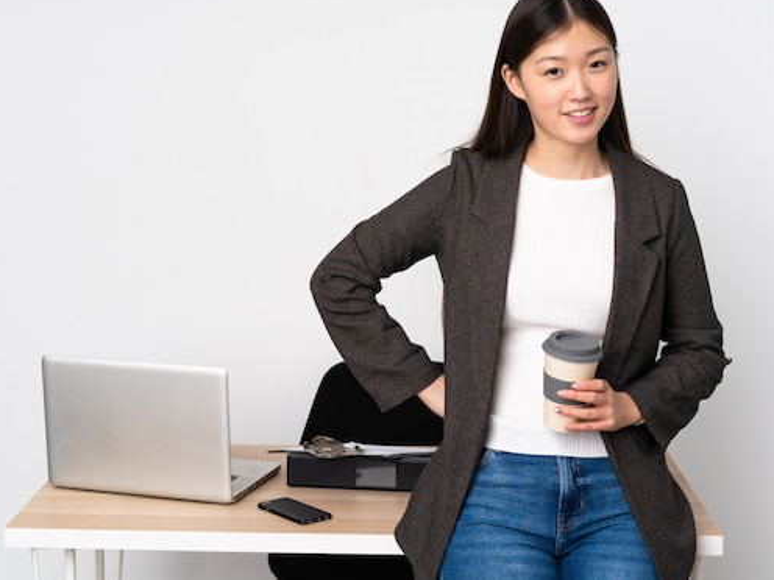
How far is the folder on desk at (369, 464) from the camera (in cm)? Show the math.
Edges: (286, 460), (426, 466)
Actual span across the view ≈ 29.5 cm
Span in pixels = √((426 − 286)² + (466 − 460)²) = 140 px
Focal length ≈ 1260 px
Depth = focal length × actual span / span in pixels = 1260 × 29.5 / 140 = 265.5 cm
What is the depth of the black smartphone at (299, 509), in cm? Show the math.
Edges: (257, 504), (332, 517)
Actual span across the view ≈ 14.8 cm
Span in pixels = √((332 − 257)² + (517 − 504)²) = 76 px
Depth = focal length × actual span / span in pixels = 1260 × 14.8 / 76 = 245.4 cm
